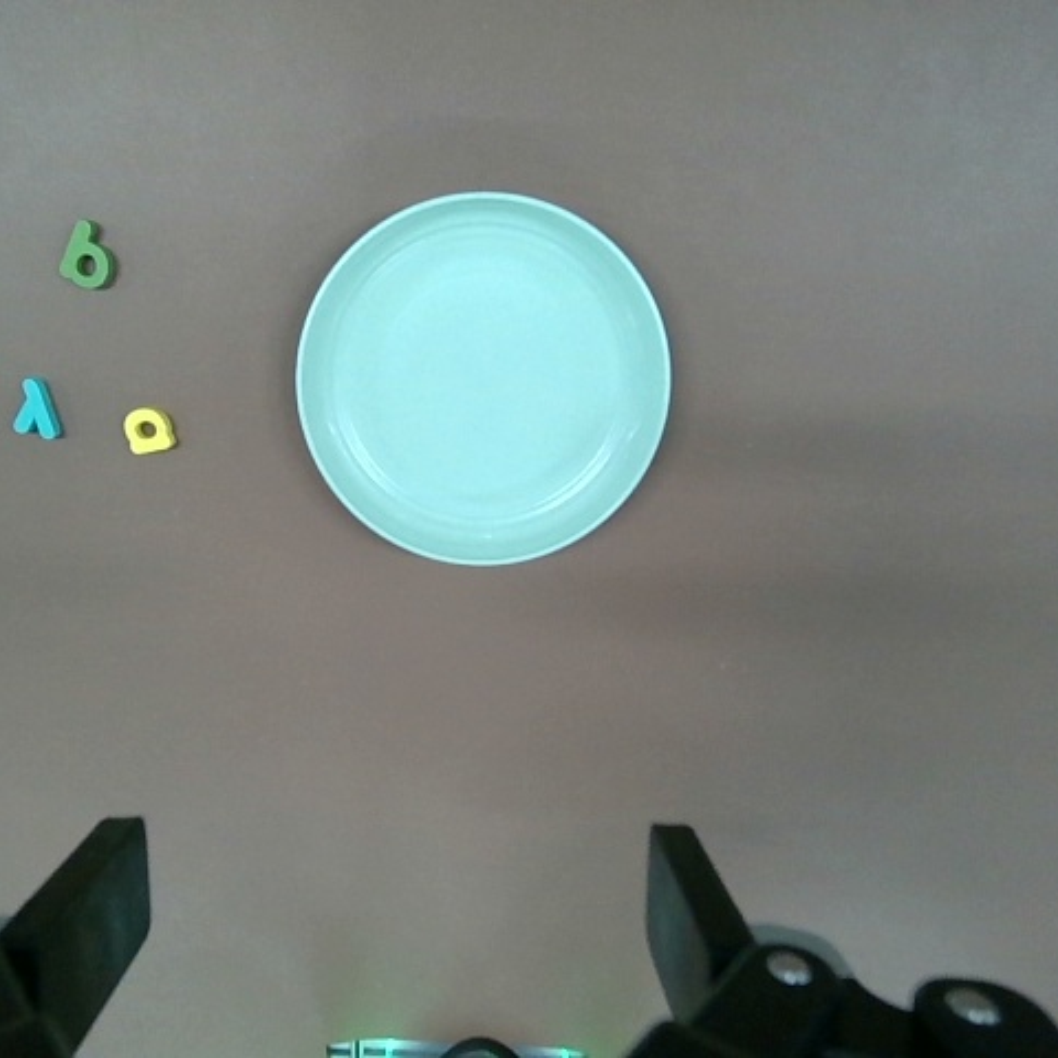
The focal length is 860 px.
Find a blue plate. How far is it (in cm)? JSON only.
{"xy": [483, 375], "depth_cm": 47.2}
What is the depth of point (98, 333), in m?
0.473
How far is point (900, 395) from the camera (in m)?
0.474
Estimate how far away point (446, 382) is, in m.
0.474
